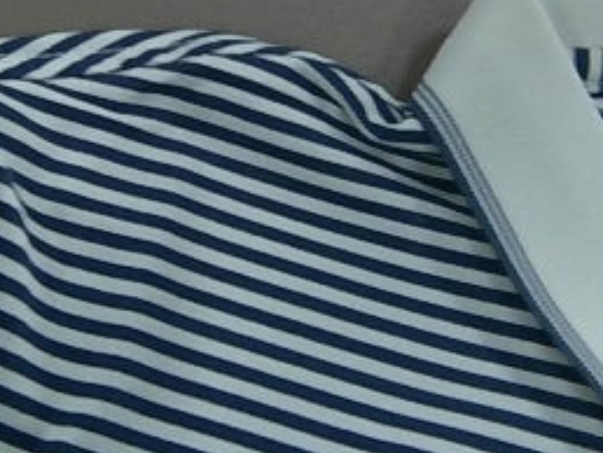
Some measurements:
Operator: The point at (x=333, y=437) — depth? I need it in centimeters. Reply in plain English.
Robot: The estimated depth of the point at (x=333, y=437) from the camera is 22.9 cm.
Operator: How far into the scene is the point at (x=398, y=346), counting from the camera? I need it in centimeters. Reply in plain English.
Robot: Relative to the camera, the point at (x=398, y=346) sits at a depth of 24.1 cm.
Operator: how far away is the point at (x=290, y=316) from the camera in this shot
I need it in centimeters. Reply in plain English.
Robot: In this image, the depth of the point at (x=290, y=316) is roughly 23.5 cm.
Operator: Is the point at (x=573, y=290) less than 10 cm away from where the picture was taken?
Robot: no
Operator: Guess how far the point at (x=181, y=206) is from the lens. I need it in centimeters. Reply in plain English.
Robot: The image puts the point at (x=181, y=206) at a depth of 23.4 cm.
